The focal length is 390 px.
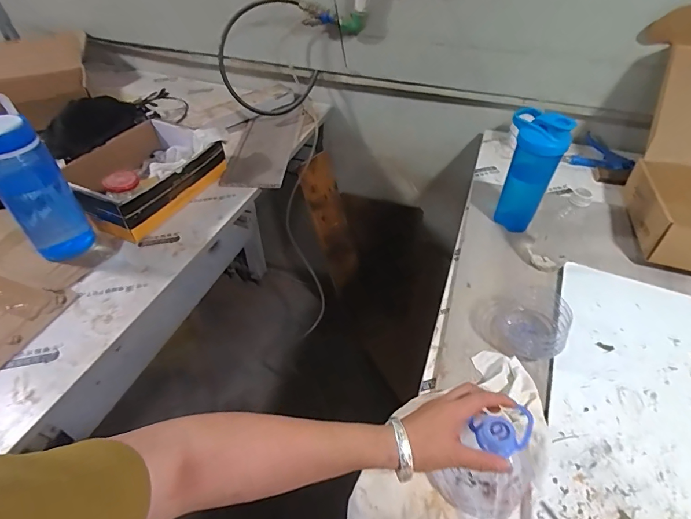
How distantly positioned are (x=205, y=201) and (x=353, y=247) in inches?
28.70

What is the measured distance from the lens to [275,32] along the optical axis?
1.134 m

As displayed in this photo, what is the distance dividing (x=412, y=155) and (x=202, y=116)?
670 mm

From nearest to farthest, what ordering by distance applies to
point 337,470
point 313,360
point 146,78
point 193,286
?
point 337,470 → point 193,286 → point 146,78 → point 313,360

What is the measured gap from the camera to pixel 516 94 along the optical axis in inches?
42.58

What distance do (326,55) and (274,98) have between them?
0.204m

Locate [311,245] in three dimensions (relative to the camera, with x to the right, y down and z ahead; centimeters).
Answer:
(-13.8, -5.7, 157.7)

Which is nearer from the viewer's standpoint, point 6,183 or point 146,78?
point 6,183

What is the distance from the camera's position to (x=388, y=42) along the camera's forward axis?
1062 millimetres

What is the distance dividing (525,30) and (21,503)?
1.204 metres

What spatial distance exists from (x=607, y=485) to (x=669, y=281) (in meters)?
0.429

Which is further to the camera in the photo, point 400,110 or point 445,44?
point 400,110

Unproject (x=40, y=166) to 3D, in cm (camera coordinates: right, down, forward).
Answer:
(-53.9, -16.4, 69.9)

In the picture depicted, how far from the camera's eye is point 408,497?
463 millimetres

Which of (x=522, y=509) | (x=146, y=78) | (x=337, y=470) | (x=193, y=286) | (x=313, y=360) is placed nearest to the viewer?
(x=337, y=470)

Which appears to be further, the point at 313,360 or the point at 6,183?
the point at 313,360

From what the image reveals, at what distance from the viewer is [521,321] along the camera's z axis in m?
0.646

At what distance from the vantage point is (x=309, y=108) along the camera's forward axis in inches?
49.39

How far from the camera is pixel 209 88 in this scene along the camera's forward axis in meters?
1.414

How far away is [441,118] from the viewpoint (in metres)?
1.204

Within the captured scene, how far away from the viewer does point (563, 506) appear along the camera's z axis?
461 millimetres

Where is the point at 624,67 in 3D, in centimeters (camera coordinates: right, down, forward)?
(64.4, -44.3, 91.2)

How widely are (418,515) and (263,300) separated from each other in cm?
146.4
